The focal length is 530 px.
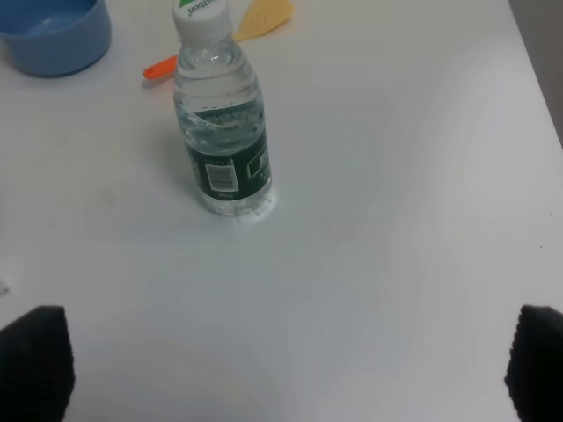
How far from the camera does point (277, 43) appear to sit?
1.834 ft

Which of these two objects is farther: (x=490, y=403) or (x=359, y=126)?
(x=359, y=126)

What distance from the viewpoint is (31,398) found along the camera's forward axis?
0.100 meters

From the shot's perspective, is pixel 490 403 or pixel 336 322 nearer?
pixel 490 403

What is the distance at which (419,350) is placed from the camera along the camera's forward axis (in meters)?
0.362

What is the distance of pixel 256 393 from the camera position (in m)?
0.351

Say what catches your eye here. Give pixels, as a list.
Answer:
- water bottle [221,123]

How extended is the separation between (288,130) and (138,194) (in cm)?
14.6

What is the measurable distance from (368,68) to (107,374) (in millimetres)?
366

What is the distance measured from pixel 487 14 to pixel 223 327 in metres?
0.435

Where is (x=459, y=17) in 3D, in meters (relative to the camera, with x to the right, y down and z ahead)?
(0.191, -0.209, 0.568)

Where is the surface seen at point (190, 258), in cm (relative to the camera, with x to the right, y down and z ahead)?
(-7.0, 3.4, 41.4)

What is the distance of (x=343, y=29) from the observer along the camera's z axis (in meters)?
0.567

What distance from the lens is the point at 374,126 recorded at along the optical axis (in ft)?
1.588

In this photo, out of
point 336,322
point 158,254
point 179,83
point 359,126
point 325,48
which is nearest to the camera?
point 179,83

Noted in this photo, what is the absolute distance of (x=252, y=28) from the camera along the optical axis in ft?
1.872

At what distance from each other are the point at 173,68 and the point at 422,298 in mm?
319

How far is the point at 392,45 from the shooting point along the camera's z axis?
21.55 inches
